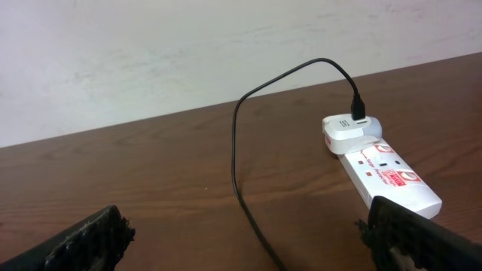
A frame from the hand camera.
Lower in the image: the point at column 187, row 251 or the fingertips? The point at column 187, row 251.
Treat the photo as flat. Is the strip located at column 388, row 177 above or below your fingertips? Above.
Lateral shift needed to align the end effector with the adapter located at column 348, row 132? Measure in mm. 141 millimetres to the right.
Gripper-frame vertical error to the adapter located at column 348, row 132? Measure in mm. 57 millimetres down.
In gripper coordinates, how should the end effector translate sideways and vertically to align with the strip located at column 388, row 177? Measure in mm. 169 millimetres to the right / 88 millimetres down.
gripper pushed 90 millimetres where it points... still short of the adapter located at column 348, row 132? Yes.
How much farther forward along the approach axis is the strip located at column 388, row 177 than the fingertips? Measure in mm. Approx. 160 millimetres.
